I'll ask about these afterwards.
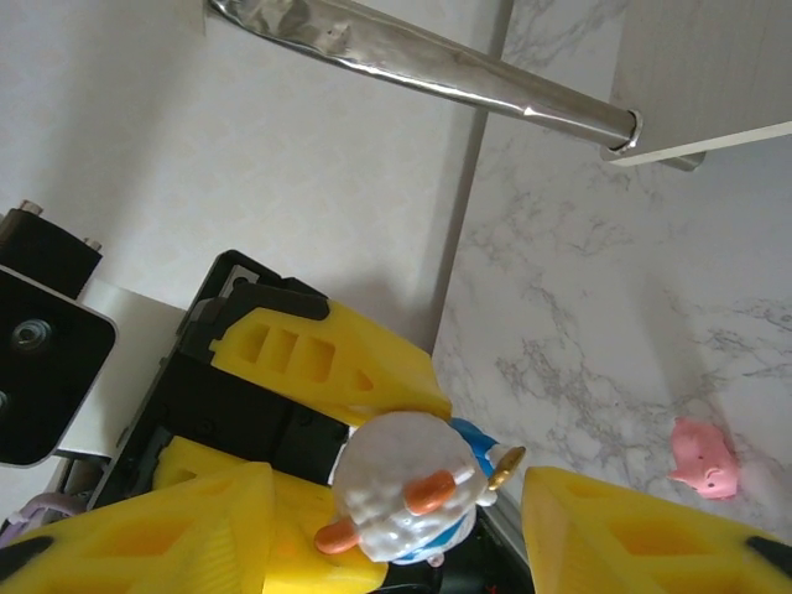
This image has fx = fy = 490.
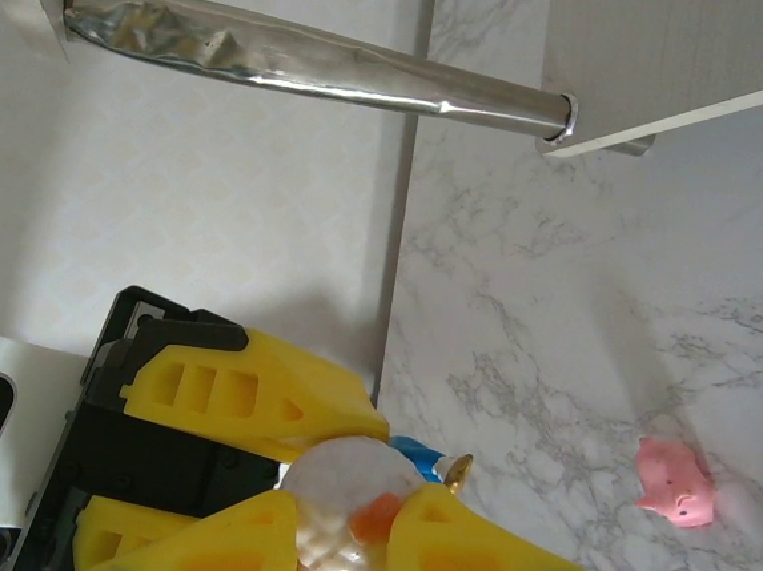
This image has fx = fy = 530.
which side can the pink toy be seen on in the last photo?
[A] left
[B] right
B
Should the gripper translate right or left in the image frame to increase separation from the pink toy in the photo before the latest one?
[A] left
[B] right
A
